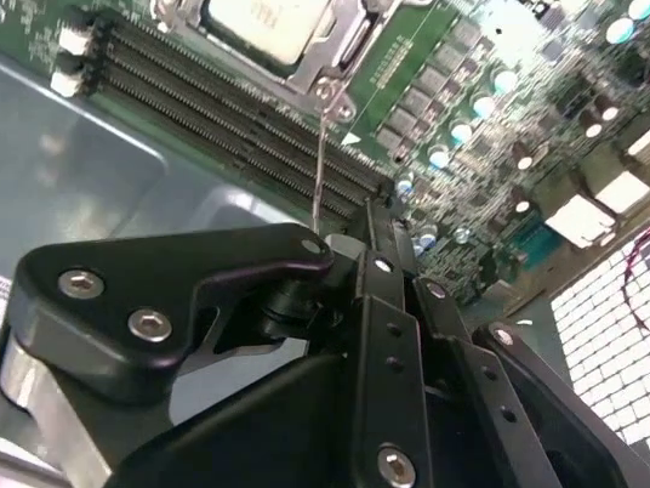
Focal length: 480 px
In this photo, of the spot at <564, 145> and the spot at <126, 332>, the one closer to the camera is the spot at <126, 332>.
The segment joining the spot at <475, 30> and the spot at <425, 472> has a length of 6.5 inches.
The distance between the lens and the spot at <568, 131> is 7.9 inches.
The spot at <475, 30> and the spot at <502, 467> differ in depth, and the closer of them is the spot at <502, 467>.
